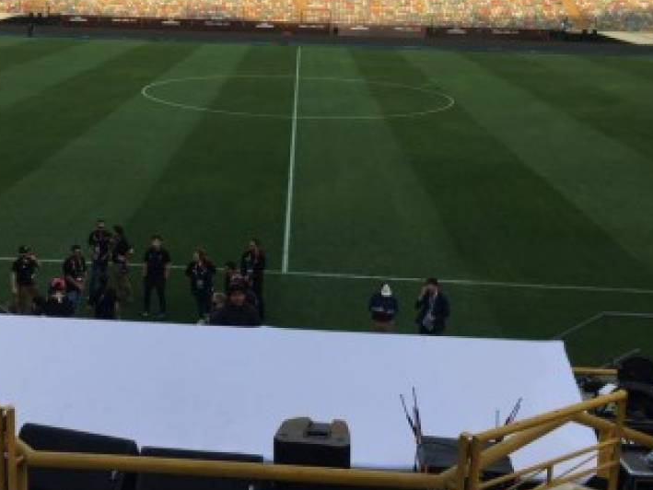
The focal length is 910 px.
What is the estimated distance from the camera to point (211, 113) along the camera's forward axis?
32.5 meters

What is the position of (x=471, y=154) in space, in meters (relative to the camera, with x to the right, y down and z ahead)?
(4.34, -2.75, 27.83)

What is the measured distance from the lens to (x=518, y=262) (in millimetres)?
19156

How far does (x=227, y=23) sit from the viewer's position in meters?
60.8

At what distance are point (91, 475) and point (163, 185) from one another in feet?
57.3

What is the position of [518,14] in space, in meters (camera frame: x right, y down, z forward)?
(13.89, -16.82, 66.85)

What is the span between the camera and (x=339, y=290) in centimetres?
1737

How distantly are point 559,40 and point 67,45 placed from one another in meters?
30.5

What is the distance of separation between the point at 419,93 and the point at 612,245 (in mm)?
19524

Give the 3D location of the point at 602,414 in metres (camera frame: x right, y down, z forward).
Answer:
(3.14, 1.93, 10.86)

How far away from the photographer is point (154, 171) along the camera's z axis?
79.9 feet

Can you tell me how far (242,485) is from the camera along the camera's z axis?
621 centimetres

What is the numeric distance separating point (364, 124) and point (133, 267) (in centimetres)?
1521

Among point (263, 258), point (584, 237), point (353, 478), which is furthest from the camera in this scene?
point (584, 237)

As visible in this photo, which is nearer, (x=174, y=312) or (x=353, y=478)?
(x=353, y=478)

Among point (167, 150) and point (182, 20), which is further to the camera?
point (182, 20)

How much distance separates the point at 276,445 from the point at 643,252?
15606 millimetres

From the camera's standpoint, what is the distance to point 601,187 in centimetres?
2480

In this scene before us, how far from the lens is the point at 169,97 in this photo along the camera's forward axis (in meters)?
35.4

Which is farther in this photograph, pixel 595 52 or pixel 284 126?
pixel 595 52

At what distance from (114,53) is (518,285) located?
35.7 metres

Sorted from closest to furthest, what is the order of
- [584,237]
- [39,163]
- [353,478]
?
[353,478] → [584,237] → [39,163]

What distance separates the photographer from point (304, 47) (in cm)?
5602
